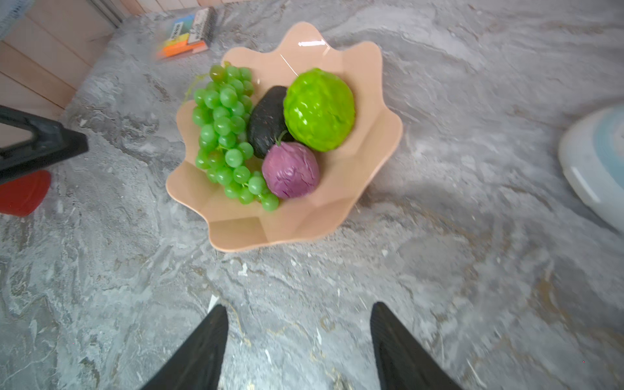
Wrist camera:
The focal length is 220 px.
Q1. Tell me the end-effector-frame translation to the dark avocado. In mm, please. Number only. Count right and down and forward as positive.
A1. [-38, -41, 188]

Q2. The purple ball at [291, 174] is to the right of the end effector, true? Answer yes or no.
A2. no

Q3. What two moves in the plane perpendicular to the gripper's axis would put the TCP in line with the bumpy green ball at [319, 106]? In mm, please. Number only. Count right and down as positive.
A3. [17, -63]

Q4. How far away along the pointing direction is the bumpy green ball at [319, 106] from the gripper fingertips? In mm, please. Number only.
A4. 159

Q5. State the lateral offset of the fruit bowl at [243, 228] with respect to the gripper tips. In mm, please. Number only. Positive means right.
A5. -58

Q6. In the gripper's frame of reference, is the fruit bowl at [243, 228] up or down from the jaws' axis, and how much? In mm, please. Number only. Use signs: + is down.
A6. 42

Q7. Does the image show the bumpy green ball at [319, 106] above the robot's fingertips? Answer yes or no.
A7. yes

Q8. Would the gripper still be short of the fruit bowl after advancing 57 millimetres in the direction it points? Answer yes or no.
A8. yes

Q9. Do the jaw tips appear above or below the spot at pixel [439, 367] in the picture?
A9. above

